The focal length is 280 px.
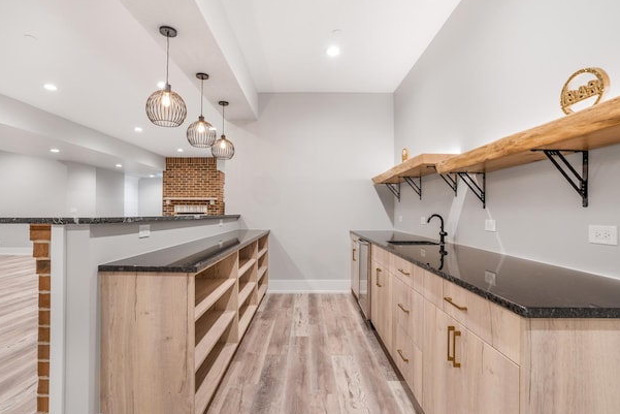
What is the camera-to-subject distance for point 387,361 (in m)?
2.23

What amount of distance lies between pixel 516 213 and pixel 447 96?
1.40 meters

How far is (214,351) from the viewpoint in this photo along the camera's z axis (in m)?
2.21

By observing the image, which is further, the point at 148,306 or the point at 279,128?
the point at 279,128

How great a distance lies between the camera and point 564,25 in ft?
4.75

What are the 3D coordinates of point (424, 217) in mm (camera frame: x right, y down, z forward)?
(1271, 115, 3158)

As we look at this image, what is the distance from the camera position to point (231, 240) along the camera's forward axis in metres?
2.68

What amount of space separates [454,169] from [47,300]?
8.07ft

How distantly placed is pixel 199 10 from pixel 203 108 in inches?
131

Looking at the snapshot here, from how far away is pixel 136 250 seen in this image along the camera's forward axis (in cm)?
170

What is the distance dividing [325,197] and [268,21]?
2.29m

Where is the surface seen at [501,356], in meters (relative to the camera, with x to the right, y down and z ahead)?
(0.64, 0.50, 0.95)

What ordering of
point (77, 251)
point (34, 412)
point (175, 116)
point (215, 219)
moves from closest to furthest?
point (77, 251)
point (34, 412)
point (175, 116)
point (215, 219)

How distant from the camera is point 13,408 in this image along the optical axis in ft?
5.34

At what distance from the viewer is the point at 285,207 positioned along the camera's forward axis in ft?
13.6

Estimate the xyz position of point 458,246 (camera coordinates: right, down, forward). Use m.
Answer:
(1.19, 0.32, 2.29)

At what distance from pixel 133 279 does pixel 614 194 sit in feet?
7.30

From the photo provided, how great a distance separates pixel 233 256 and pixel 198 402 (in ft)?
3.42

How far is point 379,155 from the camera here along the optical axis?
13.8 feet

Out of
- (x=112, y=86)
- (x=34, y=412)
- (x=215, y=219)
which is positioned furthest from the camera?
(x=112, y=86)

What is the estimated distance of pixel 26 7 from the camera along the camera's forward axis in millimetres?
2418

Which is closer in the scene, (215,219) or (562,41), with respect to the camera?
(562,41)

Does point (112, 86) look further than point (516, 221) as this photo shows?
Yes
